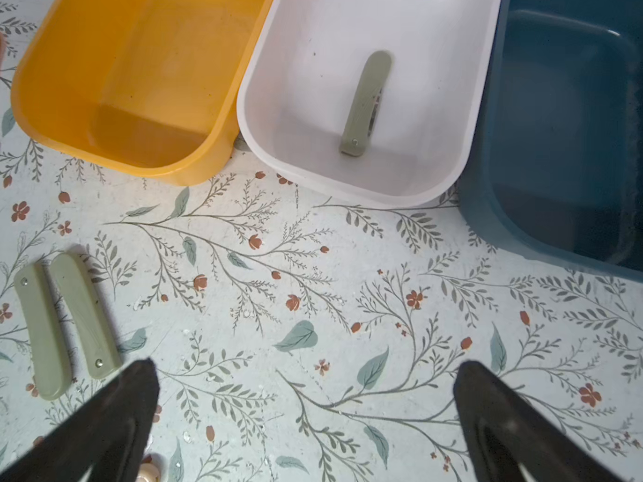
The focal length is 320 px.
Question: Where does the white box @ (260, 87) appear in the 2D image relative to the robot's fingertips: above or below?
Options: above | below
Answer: above

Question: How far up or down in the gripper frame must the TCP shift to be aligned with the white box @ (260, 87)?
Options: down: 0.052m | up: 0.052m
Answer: up: 0.052m

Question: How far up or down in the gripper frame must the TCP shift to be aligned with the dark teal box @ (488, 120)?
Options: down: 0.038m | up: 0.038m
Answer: up: 0.038m

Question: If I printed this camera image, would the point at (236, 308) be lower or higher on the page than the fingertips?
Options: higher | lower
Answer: higher

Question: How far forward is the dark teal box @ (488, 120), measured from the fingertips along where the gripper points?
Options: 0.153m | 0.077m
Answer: 0.153m

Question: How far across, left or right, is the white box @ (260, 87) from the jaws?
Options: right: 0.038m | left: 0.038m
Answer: left: 0.038m

